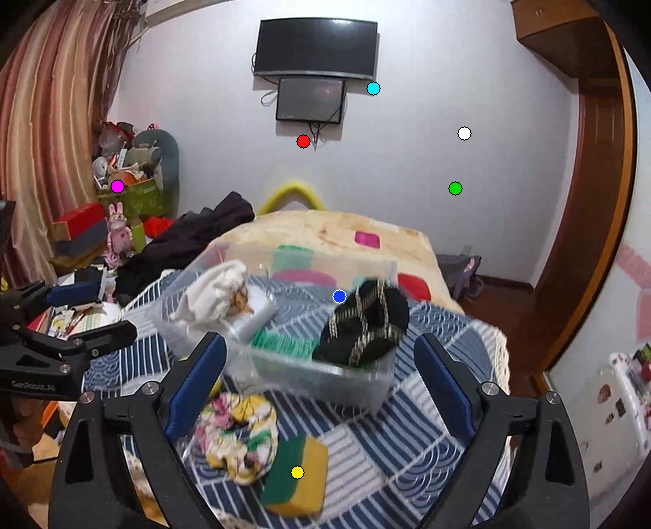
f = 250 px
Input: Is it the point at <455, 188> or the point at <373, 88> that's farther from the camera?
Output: The point at <455, 188>.
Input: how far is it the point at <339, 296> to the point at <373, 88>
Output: 1.447m.
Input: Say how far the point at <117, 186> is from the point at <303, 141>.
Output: 1.243m.
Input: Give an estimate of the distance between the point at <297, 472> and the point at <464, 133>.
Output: 1.785m.
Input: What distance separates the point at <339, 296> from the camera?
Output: 0.349m.
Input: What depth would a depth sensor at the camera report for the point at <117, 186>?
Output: 1.152m.
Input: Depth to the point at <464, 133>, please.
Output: 1.241m.
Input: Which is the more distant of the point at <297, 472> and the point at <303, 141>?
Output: The point at <303, 141>.
